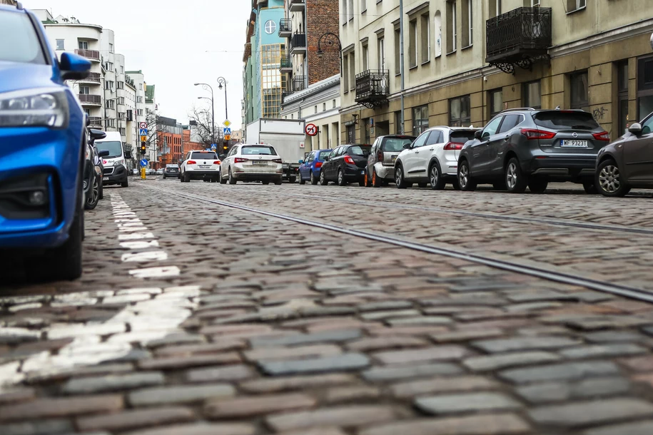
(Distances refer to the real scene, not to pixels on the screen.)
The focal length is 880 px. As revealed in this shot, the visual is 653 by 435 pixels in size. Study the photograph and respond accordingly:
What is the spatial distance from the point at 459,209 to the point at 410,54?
88.4ft

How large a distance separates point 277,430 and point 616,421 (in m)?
0.93

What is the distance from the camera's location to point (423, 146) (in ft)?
73.8

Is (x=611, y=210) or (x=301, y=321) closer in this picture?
(x=301, y=321)

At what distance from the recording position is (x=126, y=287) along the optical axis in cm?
496

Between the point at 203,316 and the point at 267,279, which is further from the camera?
the point at 267,279

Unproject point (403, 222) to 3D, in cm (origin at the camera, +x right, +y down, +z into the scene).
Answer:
(86, 5, 984)

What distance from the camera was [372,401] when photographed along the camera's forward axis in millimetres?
2660

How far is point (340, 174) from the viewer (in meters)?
29.5

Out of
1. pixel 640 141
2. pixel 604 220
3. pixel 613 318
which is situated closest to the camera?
pixel 613 318

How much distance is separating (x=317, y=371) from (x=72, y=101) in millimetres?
2552

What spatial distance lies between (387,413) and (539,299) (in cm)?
206

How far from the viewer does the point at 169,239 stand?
7.98 m

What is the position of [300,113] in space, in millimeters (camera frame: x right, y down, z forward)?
(-1955, -7740, 65038)

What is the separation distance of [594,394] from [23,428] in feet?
5.52

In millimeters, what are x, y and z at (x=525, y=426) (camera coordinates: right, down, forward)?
(544, 570, 2403)

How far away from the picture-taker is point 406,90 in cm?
3827

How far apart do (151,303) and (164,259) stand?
197 centimetres

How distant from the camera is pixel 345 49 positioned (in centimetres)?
4872

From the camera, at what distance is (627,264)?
225 inches

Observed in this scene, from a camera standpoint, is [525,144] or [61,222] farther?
[525,144]

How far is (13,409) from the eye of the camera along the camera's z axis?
2.66 m

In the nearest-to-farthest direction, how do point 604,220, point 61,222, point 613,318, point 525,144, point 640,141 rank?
point 613,318, point 61,222, point 604,220, point 640,141, point 525,144
